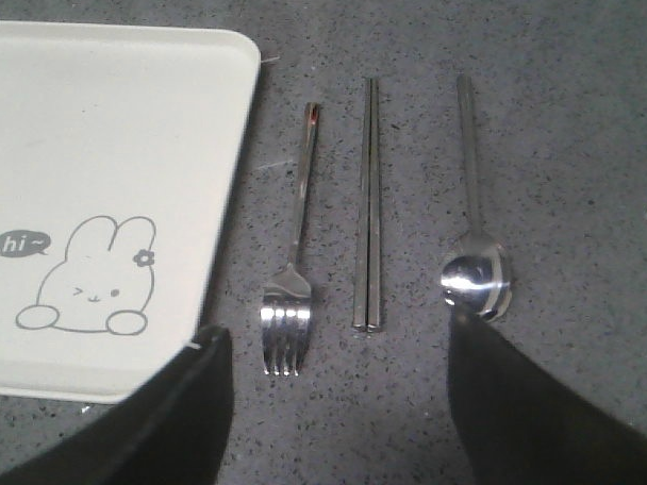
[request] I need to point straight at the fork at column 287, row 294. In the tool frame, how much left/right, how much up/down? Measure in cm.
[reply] The gripper should go 2.8 cm left and 6.2 cm down.
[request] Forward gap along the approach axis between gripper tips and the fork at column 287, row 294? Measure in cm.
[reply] 14.2 cm forward.
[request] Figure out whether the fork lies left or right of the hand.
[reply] Left for the fork.
